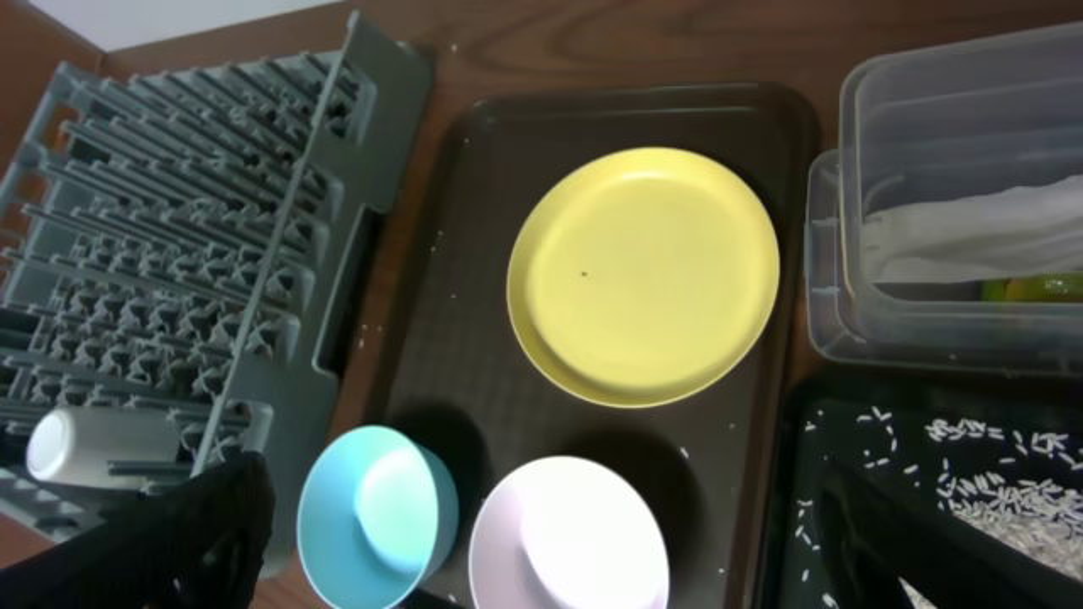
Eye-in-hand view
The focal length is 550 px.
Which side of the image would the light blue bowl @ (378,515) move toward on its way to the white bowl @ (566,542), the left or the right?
Right
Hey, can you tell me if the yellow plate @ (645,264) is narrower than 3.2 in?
No
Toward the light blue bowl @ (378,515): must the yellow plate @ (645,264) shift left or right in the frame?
Left
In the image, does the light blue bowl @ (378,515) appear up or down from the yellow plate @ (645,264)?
Down
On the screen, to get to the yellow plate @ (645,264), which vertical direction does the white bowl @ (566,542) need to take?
Up
